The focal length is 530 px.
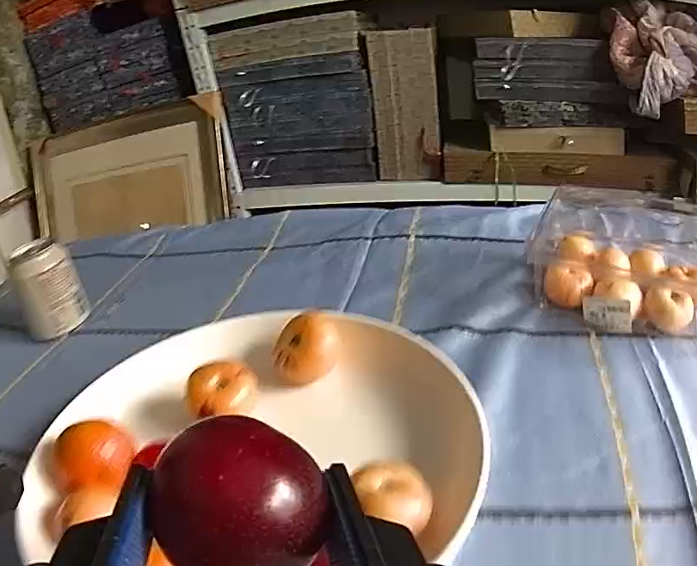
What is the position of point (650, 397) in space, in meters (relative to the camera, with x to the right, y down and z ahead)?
(0.207, 0.067, 0.307)

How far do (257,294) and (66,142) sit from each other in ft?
4.107

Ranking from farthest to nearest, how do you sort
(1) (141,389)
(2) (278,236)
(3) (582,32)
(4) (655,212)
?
(3) (582,32), (2) (278,236), (4) (655,212), (1) (141,389)

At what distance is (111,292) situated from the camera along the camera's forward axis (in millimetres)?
534

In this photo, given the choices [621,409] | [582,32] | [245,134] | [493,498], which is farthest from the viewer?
[245,134]

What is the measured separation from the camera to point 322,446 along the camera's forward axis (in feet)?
0.978

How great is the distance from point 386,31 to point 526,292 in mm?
999

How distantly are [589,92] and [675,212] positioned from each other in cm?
90.1

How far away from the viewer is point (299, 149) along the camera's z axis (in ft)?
4.543

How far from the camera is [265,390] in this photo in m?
0.346

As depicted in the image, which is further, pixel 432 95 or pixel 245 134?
pixel 245 134

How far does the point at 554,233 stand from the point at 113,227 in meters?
1.301

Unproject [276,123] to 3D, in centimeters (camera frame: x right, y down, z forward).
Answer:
(-17.7, -42.8, 136.0)

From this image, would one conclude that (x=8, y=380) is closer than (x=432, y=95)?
Yes

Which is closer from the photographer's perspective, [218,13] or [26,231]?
[218,13]

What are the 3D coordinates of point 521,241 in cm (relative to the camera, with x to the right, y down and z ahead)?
(17.6, -4.5, 51.4)

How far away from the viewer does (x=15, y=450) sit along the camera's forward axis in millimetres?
317

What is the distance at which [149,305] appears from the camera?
1.622ft

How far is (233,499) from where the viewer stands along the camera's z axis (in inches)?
3.72

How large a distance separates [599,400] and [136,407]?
30.9cm

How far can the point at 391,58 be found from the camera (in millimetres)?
1238

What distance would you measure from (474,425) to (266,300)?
10.37 inches

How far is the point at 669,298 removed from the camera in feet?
1.167
